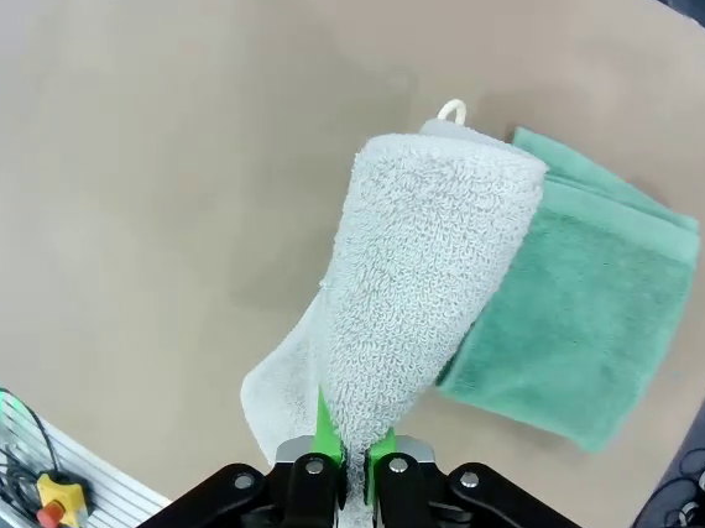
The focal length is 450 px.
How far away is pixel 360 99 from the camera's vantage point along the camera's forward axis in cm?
32.1

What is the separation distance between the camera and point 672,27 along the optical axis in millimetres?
267

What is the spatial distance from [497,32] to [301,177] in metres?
0.19

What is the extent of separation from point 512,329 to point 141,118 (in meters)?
0.35

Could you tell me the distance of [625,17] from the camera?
275 millimetres

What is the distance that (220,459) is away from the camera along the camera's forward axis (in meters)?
0.37

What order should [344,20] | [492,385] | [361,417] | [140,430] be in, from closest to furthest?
[361,417], [492,385], [344,20], [140,430]

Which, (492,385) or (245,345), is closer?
(492,385)

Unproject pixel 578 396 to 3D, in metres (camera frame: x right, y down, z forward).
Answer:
(0.158, 0.092, 0.277)

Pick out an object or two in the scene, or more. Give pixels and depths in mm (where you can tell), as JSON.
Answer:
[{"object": "mint green towel", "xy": [579, 335], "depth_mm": 280}, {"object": "table", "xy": [146, 198], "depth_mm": 361}, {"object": "cream-white towel", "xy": [412, 289]}]

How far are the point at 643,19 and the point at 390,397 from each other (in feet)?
1.20

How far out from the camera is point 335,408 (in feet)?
0.41

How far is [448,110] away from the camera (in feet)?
1.00

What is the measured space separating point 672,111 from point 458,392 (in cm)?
27.8

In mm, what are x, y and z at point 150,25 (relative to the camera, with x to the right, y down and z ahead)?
(-188, -224, 346)

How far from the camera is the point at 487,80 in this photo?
0.993 feet

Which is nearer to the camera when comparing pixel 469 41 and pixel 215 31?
pixel 469 41

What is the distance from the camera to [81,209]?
0.38 meters
